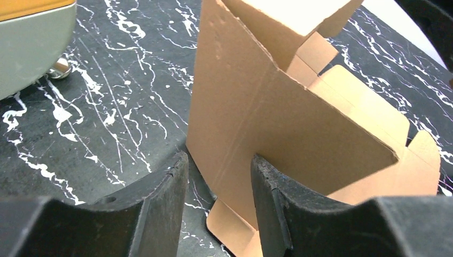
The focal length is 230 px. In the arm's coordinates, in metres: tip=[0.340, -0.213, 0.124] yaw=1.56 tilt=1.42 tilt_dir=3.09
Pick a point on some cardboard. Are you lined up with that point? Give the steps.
Cardboard: at (282, 112)
Going straight down, the gripper lands at: (190, 199)
Offset right in the image ≈ 0.021 m
Offset up in the image ≈ 0.007 m
Image right, in the arm's axes = (cos(yaw), sin(yaw)) = (cos(1.56), sin(1.56)) = (0.011, 1.000)
Image up, in the arm's axes = (-sin(yaw), cos(yaw)) = (-1.000, 0.011)
Move = offset right × image right + offset up × image up = 0.021 × (0.011, 1.000) + 0.007 × (-1.000, 0.011) = (-0.007, 0.021) m
New position = tip + move = (0.340, -0.213) + (-0.007, 0.021) = (0.333, -0.192) m
Length of the move = √((-0.007)² + 0.021²) = 0.022 m
Lined up (within 0.02 m)? 0.022 ≥ 0.02, so no
